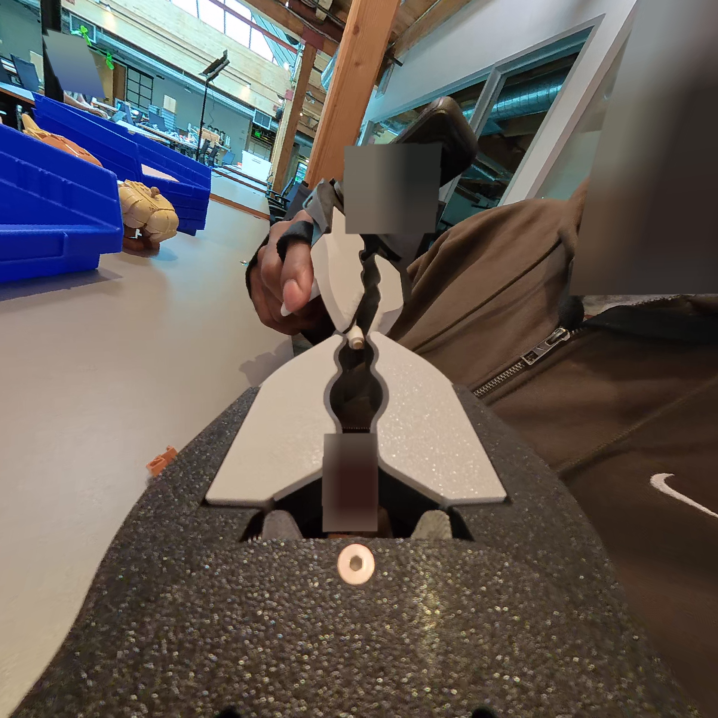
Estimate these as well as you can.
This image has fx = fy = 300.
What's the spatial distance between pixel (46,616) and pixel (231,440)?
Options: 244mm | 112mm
112mm

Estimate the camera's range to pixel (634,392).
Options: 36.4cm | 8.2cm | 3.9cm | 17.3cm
17.3cm

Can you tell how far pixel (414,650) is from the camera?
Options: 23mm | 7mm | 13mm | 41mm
41mm

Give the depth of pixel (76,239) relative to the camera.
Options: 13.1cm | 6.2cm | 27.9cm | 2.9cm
27.9cm

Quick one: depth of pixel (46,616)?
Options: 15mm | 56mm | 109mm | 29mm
109mm

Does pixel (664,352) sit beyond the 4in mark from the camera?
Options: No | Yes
Yes

